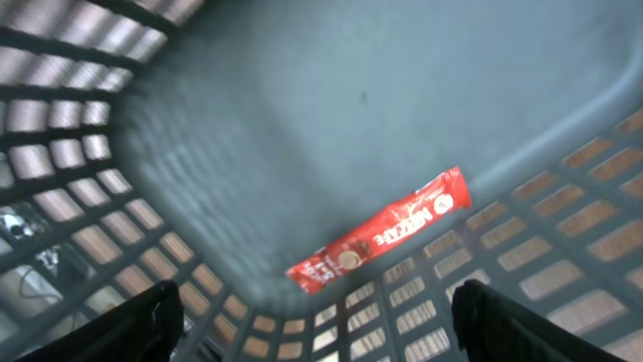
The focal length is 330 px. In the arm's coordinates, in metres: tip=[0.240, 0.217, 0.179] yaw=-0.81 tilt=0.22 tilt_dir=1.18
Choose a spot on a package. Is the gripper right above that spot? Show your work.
Package: at (440, 197)
Spot straight below the gripper: (340, 174)
Error right in the image ≈ 0.072 m
Error up in the image ≈ -0.012 m
Image right, in the arm's axes = (cos(yaw), sin(yaw)) = (cos(-0.81), sin(-0.81)) = (0.689, -0.724)
Image up, in the arm's axes = (-sin(yaw), cos(yaw)) = (0.724, 0.689)
Move = error right * image right + error up * image up = 0.072 * (0.689, -0.724) + (-0.012) * (0.724, 0.689) = (0.041, -0.060) m
Goal = tip + move = (0.240, 0.217) + (0.041, -0.060) = (0.281, 0.157) m
Distance to move = sqrt(0.041^2 + (-0.060)^2) = 0.073 m
Lined up (within 0.02 m)? 0.073 >= 0.02, so no
